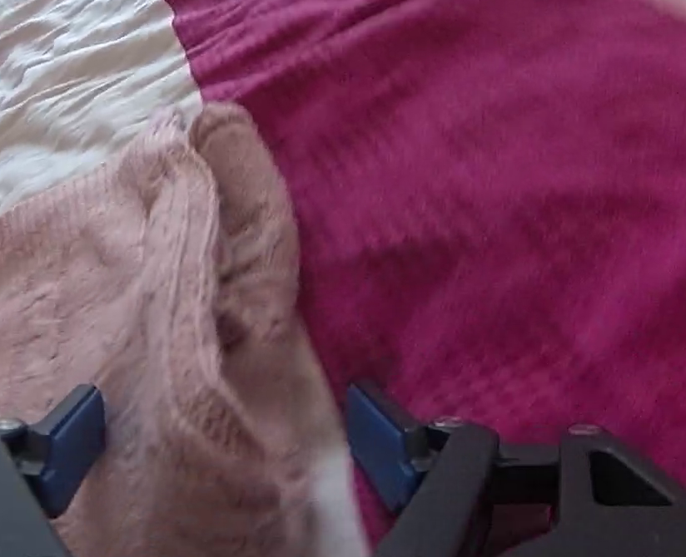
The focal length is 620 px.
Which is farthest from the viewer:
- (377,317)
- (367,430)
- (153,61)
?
(153,61)

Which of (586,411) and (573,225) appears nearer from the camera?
(586,411)

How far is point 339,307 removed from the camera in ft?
0.602

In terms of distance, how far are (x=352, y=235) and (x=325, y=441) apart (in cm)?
7.0

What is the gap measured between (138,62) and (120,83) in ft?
0.089

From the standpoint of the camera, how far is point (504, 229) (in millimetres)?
169

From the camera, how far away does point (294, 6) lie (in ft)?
1.051

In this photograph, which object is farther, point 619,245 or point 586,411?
point 619,245

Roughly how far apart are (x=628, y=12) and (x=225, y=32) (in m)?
0.238

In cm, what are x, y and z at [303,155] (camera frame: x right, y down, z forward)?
(-1.5, -4.7, 23.4)

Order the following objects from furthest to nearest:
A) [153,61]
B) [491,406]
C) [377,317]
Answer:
[153,61] > [377,317] > [491,406]

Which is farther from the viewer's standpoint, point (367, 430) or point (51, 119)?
point (51, 119)

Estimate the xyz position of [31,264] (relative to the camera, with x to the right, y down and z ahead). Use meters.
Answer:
(-0.136, -0.005, 0.248)

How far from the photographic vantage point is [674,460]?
0.105 meters

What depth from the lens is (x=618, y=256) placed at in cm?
14.5

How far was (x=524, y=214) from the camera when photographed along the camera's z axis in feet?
0.553

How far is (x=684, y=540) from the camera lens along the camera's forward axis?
0.062 metres

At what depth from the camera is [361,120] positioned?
23.1cm

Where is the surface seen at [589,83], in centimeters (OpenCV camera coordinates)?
(8.5, -6.2, 18.8)

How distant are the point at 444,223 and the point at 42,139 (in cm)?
32.4

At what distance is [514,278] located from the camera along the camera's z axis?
158mm

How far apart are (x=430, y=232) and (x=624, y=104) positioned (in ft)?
0.249

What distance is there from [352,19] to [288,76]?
51 mm
